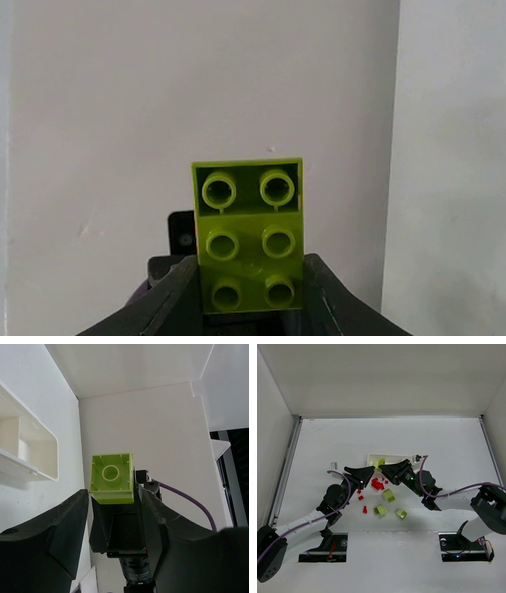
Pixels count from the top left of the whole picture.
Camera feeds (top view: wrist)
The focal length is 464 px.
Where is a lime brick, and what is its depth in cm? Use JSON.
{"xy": [250, 232], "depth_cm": 14.1}
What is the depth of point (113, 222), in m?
0.680
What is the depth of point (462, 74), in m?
0.438
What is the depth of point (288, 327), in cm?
20.1
